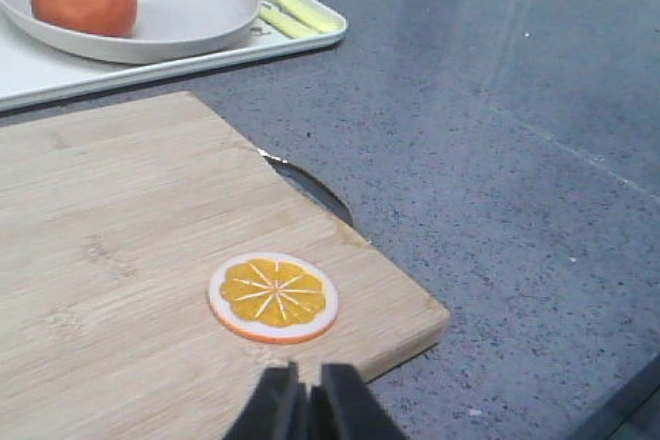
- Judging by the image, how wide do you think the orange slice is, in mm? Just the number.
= 57
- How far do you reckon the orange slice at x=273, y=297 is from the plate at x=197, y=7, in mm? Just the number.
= 378
